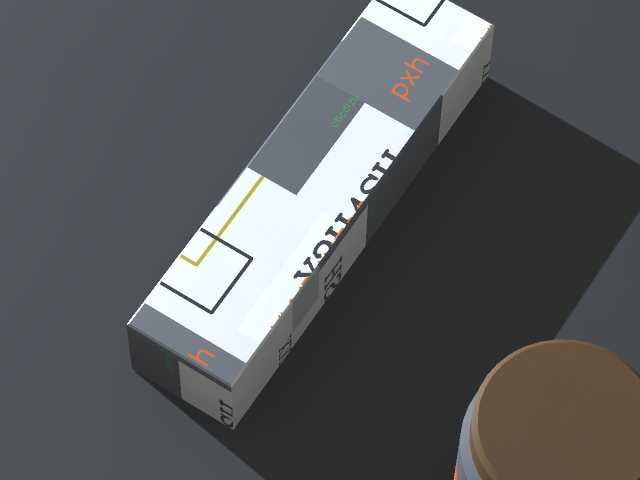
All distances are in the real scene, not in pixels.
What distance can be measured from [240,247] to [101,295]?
2.68 inches

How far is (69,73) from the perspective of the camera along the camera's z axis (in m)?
1.067

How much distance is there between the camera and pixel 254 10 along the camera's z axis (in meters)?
1.082

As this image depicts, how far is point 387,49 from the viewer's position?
3.369ft

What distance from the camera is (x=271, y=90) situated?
1064 millimetres

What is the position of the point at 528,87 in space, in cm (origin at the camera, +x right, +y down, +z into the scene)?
(8.5, -6.2, 106.6)

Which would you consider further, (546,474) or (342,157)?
(342,157)

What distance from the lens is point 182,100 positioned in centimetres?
106.2

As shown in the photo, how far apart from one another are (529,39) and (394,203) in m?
0.097

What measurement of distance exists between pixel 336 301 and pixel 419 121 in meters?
0.077

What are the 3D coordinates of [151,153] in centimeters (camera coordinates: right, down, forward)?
(-6.8, -3.5, 105.0)

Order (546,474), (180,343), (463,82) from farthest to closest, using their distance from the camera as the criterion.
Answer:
1. (463,82)
2. (180,343)
3. (546,474)

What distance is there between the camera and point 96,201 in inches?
40.94

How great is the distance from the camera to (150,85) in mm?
1065

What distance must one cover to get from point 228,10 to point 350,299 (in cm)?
14.2

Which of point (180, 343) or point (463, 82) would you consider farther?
point (463, 82)

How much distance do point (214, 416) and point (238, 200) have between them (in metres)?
0.083

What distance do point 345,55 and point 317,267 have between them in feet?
0.307

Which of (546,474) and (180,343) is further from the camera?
(180,343)

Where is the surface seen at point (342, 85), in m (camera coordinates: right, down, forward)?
(0.009, -0.060, 1.019)

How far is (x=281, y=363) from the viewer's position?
1.008m

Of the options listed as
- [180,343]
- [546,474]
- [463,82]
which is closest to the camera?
[546,474]

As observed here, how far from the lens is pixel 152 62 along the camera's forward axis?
1.070 meters
